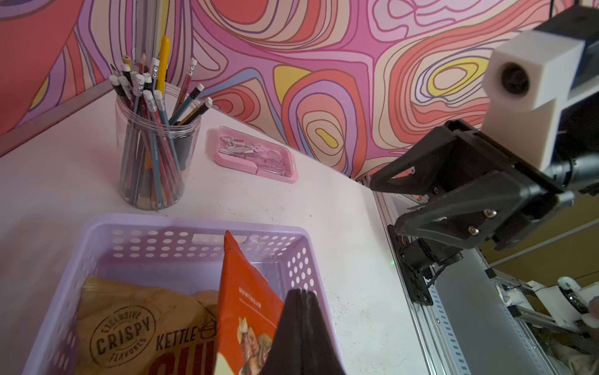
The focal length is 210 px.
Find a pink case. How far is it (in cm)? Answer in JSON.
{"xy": [231, 162], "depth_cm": 42.8}
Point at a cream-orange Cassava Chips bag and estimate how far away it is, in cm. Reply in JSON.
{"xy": [250, 306], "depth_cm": 18.1}
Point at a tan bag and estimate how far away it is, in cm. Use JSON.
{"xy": [146, 330], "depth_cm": 19.2}
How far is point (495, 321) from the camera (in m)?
0.609
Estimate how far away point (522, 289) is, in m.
0.825
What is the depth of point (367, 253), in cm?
50.1
